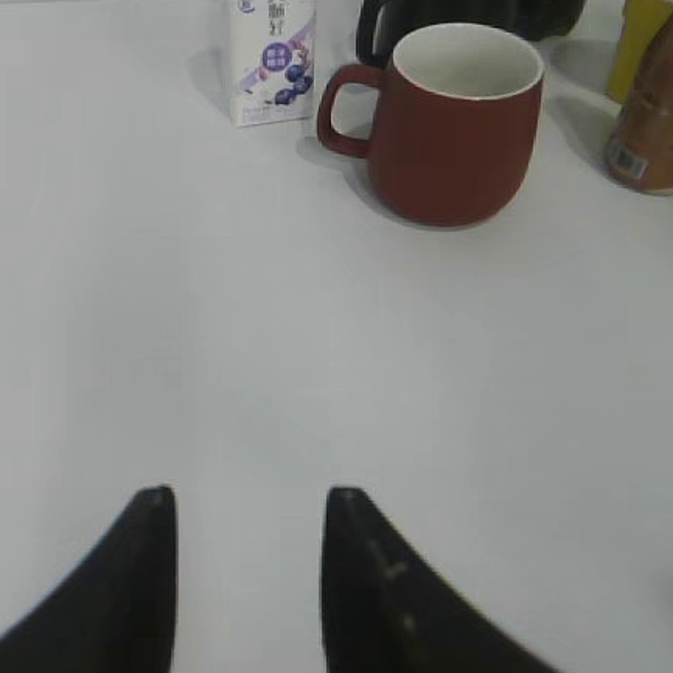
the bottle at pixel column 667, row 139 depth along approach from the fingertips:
338 millimetres
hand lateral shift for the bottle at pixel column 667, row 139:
235 millimetres to the right
